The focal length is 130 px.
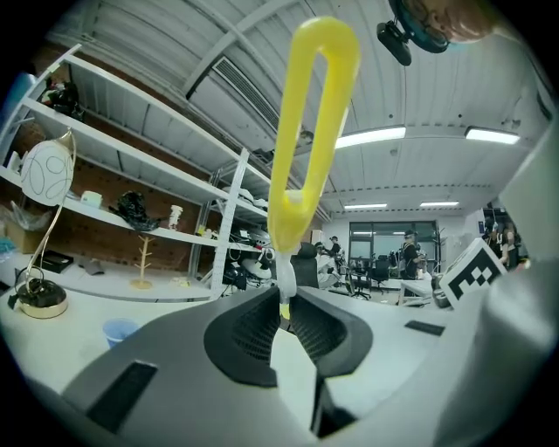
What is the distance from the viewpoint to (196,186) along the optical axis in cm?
89.5

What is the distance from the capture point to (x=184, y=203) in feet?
4.36

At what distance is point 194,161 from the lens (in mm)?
1311

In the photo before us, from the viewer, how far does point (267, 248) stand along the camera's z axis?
156.5cm

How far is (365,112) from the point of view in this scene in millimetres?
1315

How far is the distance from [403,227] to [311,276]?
493.6 centimetres

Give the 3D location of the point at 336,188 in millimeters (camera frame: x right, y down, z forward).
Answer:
(1527, -946, 3461)

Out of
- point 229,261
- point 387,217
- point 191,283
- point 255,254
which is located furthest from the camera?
point 387,217

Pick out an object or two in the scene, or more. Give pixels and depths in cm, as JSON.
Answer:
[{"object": "brush", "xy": [310, 114], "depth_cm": 157.8}]

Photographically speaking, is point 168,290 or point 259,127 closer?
point 168,290

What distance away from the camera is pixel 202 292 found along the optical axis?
2.915 feet

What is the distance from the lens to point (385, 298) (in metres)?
2.62

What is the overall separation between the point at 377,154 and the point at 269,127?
2.01 meters

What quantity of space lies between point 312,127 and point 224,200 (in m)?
1.73

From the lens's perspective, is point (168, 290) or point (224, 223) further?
point (224, 223)

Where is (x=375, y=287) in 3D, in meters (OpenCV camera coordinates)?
(3.053, 2.157, 3.531)

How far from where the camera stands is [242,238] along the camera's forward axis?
1.31 metres

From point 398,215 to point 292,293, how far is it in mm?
5998
